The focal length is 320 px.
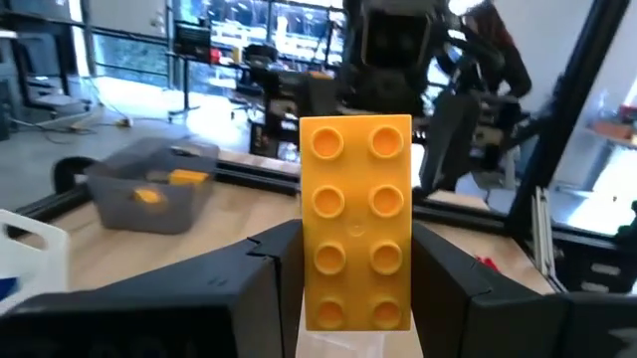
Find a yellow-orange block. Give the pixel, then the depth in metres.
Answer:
(355, 219), 0.097 metres

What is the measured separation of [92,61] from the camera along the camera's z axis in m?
4.536

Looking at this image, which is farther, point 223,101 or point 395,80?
point 223,101

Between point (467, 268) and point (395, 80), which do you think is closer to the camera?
point (467, 268)

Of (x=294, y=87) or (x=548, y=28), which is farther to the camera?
(x=548, y=28)

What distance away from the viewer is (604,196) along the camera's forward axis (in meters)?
3.493

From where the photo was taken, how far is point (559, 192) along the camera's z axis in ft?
12.255

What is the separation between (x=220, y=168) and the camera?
678 mm

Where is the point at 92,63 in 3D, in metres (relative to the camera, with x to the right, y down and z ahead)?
(-3.274, -1.692, 4.540)

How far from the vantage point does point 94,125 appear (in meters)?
3.347

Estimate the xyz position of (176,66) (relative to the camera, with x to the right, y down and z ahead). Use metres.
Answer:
(-2.042, -1.629, 4.504)

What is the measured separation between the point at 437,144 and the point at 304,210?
5.24 inches

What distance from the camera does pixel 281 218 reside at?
555mm

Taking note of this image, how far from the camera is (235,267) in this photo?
0.063m

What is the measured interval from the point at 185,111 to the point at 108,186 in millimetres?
4029

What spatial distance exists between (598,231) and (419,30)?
688 millimetres

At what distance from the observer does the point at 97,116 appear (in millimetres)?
3527

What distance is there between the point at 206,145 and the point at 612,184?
172.43 inches
